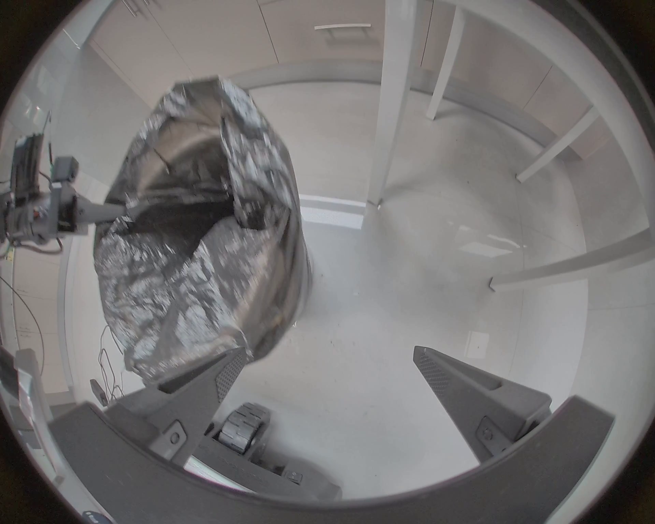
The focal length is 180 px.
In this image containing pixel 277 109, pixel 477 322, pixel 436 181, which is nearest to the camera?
pixel 477 322

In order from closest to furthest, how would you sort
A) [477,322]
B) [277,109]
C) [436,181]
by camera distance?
[477,322]
[436,181]
[277,109]

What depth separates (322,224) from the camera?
375 millimetres

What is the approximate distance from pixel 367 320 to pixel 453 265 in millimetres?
219

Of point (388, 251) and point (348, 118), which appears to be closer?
point (388, 251)

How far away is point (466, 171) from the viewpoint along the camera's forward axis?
0.358m

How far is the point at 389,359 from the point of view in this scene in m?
0.315

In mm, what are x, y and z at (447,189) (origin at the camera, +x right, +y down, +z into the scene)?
(287, -177, 357)

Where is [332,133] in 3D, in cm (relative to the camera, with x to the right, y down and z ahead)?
(1.0, -35.1, 41.6)

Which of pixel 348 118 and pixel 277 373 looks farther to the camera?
pixel 348 118

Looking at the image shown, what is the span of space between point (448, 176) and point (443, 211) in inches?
4.18

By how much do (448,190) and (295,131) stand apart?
1.444 ft

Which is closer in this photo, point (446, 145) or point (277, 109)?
point (446, 145)

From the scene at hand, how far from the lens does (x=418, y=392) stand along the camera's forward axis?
11.65 inches

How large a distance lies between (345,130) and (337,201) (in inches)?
9.04

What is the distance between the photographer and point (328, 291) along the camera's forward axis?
351 mm

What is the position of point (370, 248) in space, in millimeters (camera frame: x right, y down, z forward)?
(88, -30, 356)

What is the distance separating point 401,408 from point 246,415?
12.18 inches

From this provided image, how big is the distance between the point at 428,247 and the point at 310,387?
0.386m

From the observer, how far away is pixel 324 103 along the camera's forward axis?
445mm

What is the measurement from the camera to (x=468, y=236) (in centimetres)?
33.5

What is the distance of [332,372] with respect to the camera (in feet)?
1.056

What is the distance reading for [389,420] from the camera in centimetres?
29.2
